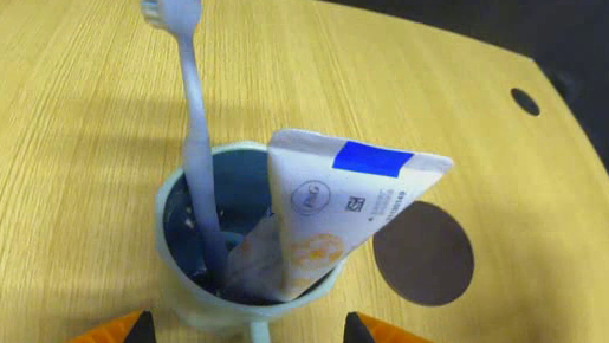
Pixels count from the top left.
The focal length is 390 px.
1. Tell me which of the spot at [356, 37] and the spot at [392, 124] is more distant from the lens.
It would be the spot at [356, 37].
2. Using depth, how far is the spot at [356, 37] from the spot at [392, 124]?
approx 0.168 metres
3. Does the spot at [423, 263] lie beyond 0.2 metres of the camera?
Yes
4. Give me the depth of the spot at [453, 6].
The spot at [453, 6] sits about 0.496 metres away.
5. Measured from the camera, is the spot at [156, 314] farther than the spot at [358, 108]?
No
6. Find the depth of the spot at [364, 114].
About 0.393 metres.
